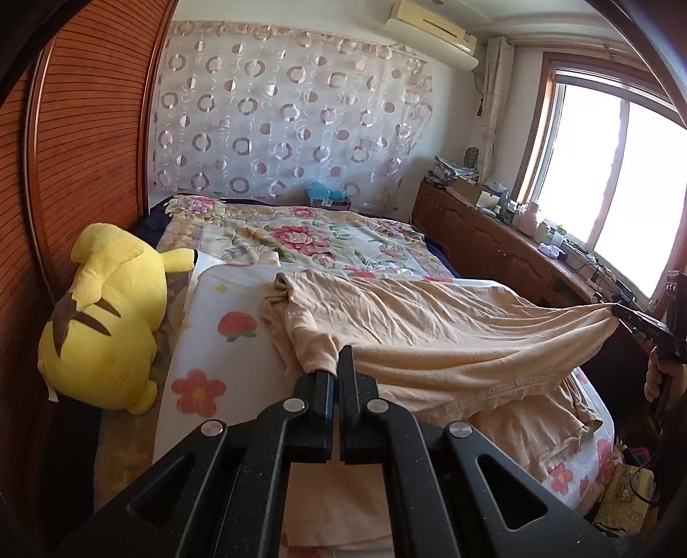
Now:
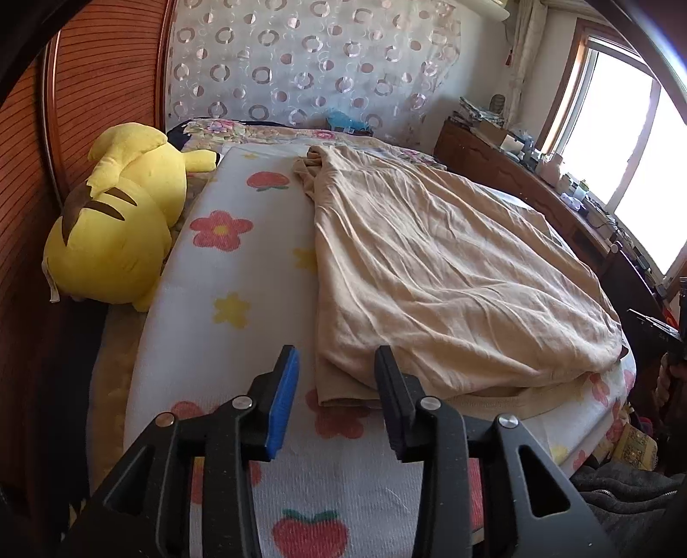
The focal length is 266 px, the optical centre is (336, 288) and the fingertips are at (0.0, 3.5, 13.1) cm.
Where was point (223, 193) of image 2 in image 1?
[197, 342]
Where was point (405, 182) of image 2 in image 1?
[368, 311]
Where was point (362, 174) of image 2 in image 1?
[326, 310]
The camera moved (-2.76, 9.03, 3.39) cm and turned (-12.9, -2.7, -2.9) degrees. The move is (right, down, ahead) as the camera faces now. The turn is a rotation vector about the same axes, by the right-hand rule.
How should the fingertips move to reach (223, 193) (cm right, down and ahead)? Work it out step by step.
Match in image 1: (197, 342)
Lens distortion: too large to triangulate
Estimated depth: about 24.0 cm
Right of the camera: about -11.5 cm
Down from the camera: about -9.6 cm
From the fingertips = (right, down, depth) - fingertips = (-11.5, -9.6, 24.0) - (0.0, 3.5, 13.1) = (-11.5, -13.1, 10.9) cm
Between the fingers? no
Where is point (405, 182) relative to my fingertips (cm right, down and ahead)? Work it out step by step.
Match in image 1: (368, 311)
Lens distortion: too large to triangulate
Estimated depth: about 29.0 cm
Right of the camera: about 8.1 cm
Down from the camera: about -12.6 cm
From the fingertips = (right, down, depth) - fingertips = (8.1, -12.6, 29.0) - (0.0, 3.5, 13.1) = (8.1, -16.1, 15.9) cm
Between the fingers? no
